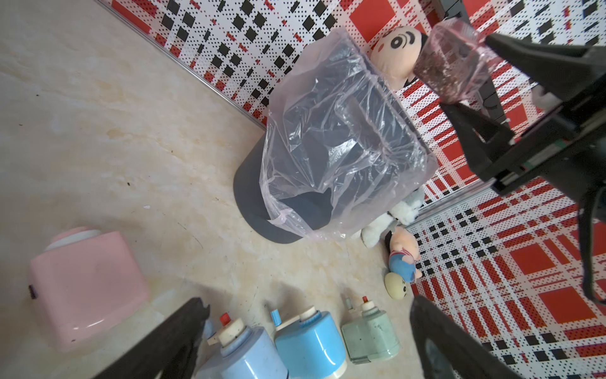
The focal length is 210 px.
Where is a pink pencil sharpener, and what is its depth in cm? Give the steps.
Pixel: (89, 288)
Edges: (61, 233), (108, 328)
Size in pixels = √((108 − 61)² + (328 − 233)²) = 106 px
Real size ≈ 7.8 cm
Distance = focal length × real size ÷ size in pixels = 210 × 7.8 ÷ 106 = 15.5 cm
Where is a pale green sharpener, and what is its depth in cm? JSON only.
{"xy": [369, 333], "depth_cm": 37.6}
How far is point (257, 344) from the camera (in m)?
0.21
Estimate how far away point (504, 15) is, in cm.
44.4
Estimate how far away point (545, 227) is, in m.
0.63
